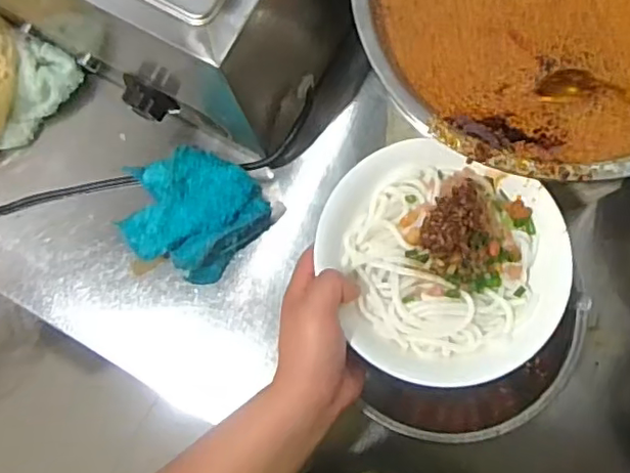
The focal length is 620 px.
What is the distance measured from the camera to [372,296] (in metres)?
0.440

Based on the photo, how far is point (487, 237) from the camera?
1.407 feet

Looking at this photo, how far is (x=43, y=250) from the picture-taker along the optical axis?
0.603 metres

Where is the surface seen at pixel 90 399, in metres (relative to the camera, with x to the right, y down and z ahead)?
(-0.534, 0.388, 1.467)

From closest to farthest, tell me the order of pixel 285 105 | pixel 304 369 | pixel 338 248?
pixel 304 369, pixel 338 248, pixel 285 105

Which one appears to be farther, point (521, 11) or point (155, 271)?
point (155, 271)

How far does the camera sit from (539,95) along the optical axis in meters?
0.460

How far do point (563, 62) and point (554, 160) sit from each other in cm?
8.5

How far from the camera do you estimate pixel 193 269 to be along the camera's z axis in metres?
0.565

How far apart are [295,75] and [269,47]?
0.034 meters

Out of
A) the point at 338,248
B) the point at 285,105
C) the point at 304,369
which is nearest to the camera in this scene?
the point at 304,369

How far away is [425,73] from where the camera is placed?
1.549ft

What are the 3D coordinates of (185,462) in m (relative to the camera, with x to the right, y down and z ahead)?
(-0.084, 0.147, 0.401)

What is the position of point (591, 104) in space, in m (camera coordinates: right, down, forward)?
(0.206, -0.098, 0.458)

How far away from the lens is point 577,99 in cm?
45.9

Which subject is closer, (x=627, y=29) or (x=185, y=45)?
(x=185, y=45)

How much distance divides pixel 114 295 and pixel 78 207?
9.4cm

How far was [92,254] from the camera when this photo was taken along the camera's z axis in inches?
23.72

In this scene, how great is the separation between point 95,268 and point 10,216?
0.335 ft

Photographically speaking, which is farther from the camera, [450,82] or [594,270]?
[594,270]

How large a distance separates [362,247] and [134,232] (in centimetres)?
23.7

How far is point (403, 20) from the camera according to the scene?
1.582 ft

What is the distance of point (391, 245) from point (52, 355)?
1.176 metres
